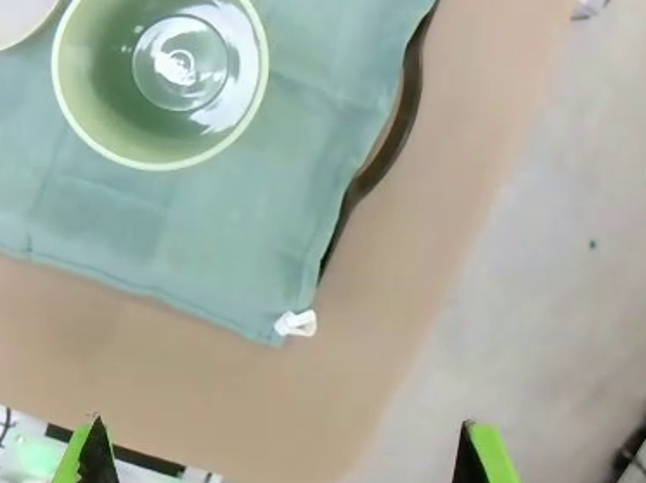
The spot at x=161, y=303 has a depth from the camera of 0.438 meters.
From the lens, the spot at x=25, y=109 is about 0.377 meters away.
Of the spot at x=298, y=475 and the spot at x=494, y=334, the one sitting further away is the spot at x=494, y=334.
A straight line from the spot at x=530, y=33 to the spot at x=25, y=109 would be 0.359 meters long.
The vector from the spot at x=494, y=334 to the spot at x=161, y=303 has a length of 1.205 meters.
Along the camera's viewing axis, the spot at x=215, y=52 is 0.387 meters out.
The camera sees the spot at x=397, y=82 at a depth of 0.401 meters.
